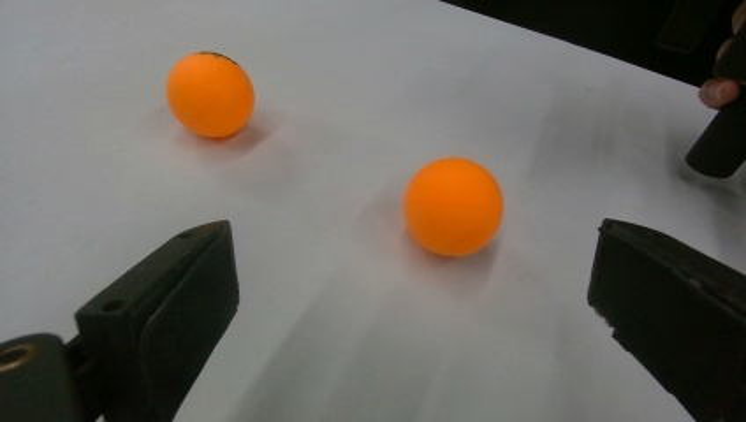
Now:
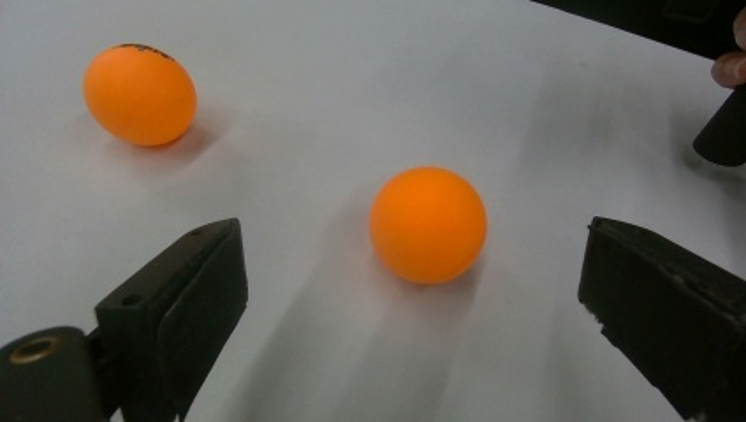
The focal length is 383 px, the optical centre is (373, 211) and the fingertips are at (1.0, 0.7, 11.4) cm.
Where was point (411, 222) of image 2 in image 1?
[441, 199]
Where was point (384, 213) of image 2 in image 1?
[418, 192]
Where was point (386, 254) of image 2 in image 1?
[417, 228]
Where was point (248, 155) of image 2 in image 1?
[296, 149]
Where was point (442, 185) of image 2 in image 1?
[468, 172]
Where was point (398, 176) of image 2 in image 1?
[430, 164]
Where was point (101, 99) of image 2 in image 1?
[178, 96]
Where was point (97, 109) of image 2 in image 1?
[175, 104]
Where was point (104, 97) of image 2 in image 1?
[181, 94]
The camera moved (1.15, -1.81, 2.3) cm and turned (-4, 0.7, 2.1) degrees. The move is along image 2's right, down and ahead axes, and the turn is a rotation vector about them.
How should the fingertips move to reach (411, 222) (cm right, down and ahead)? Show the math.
Same point in image 1: (441, 199)
Lens distortion: small
Without the rotation = (441, 199) rotated by (4, -0.7, -2.1) degrees = (436, 170)
Parallax in y = 170 - 222 = -52 px
Pixels from centre = 170 - 211 = -41 px
Depth = (focal length × move down - pixels from centre × move ahead) / parallax = (383 × (-1.81) - (-41) × 2.3) / (-52) = (-693.23 - (-94.3)) / (-52) = -598.93 / (-52) = 11.5 cm
Right of the camera = (x - centre x) × depth / focal length = (411 - 373) × 11.5 / 383 = 1.1 cm
Down from the camera = (y - centre y) × depth / focal length = (222 - 211) × 11.5 / 383 = 0.3 cm
From the fingertips = (right, down, depth) - fingertips = (1.1, 0.3, 11.5) - (1.0, 0.7, 11.4) = (0.1, -0.4, 0.1) cm
If I closed now, would that point be between the fingertips? yes
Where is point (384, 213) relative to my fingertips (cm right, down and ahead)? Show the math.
Same point in image 1: (418, 192)
Lens distortion: small
Without the rotation = (418, 192) rotated by (4, -0.7, -2.1) degrees = (412, 164)
Parallax in y = 164 - 213 = -49 px
Pixels from centre = 164 - 211 = -47 px
Depth = (focal length × move down - pixels from centre × move ahead) / parallax = (383 × (-1.81) - (-47) × 2.3) / (-49) = (-693.23 - (-108.1)) / (-49) = -585.13 / (-49) = 11.9 cm
Right of the camera = (x - centre x) × depth / focal length = (384 - 373) × 11.9 / 383 = 0.3 cm
Down from the camera = (y - centre y) × depth / focal length = (213 - 211) × 11.9 / 383 = 0.1 cm
From the fingertips = (right, down, depth) - fingertips = (0.3, 0.1, 11.9) - (1.0, 0.7, 11.4) = (-0.7, -0.6, 0.5) cm
If I closed now, would that point be between the fingertips? maybe
